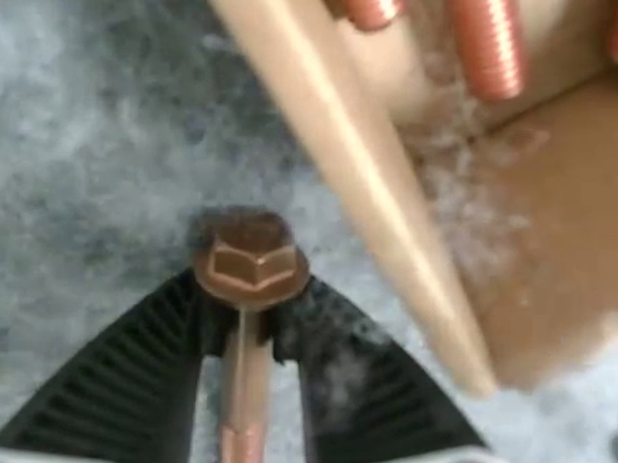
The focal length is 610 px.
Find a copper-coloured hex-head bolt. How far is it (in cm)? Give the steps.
Pixel: (251, 268)
Endpoints: (202, 287), (293, 242)
Span in pixels = √((293 − 202)² + (287 − 242)²) = 102 px
Physical span ≈ 1.8 cm
Depth = focal length × physical span ÷ span in pixels = 610 × 1.8 ÷ 102 = 10.8 cm
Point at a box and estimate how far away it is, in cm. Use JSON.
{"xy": [590, 163], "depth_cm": 8.5}
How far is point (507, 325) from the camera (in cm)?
7.2
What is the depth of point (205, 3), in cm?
9.7
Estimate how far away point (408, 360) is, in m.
0.096
